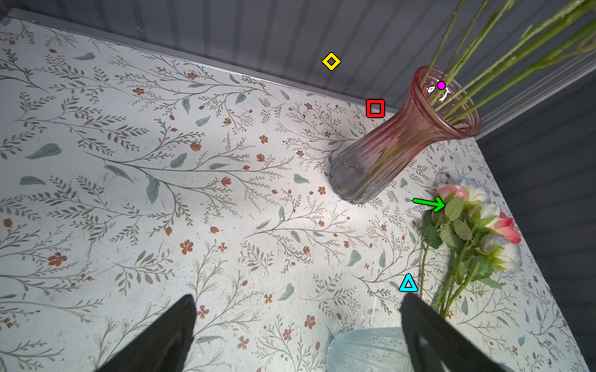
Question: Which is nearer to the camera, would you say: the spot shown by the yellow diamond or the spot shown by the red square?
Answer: spot shown by the yellow diamond

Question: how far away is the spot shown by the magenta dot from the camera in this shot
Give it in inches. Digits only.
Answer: 10.0

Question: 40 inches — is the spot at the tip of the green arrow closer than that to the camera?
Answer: yes

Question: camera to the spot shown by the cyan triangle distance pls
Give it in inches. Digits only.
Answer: 15.1

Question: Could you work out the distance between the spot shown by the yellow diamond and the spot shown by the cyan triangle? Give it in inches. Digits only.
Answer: 18.3

